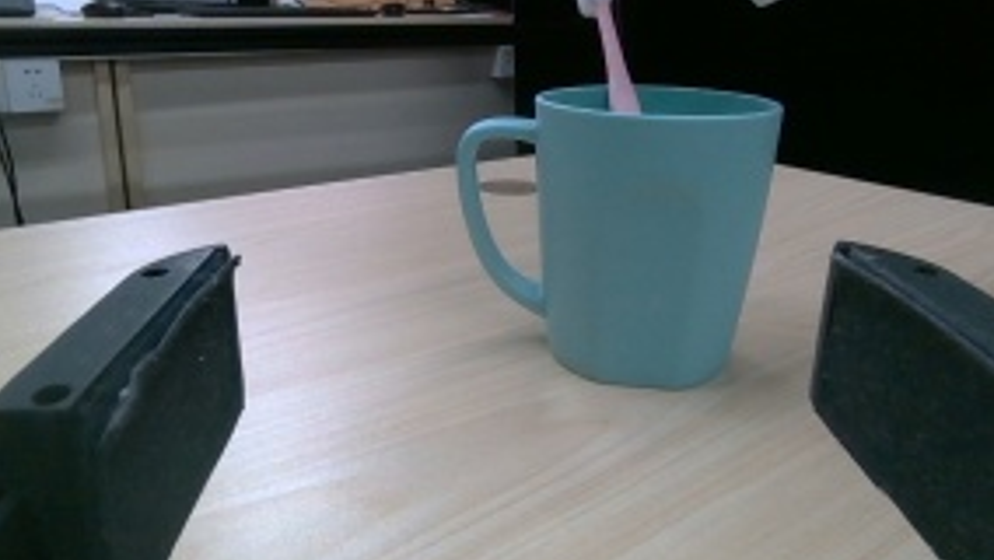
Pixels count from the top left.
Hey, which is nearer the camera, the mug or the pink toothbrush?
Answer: the mug
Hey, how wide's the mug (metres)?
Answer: 0.107 m
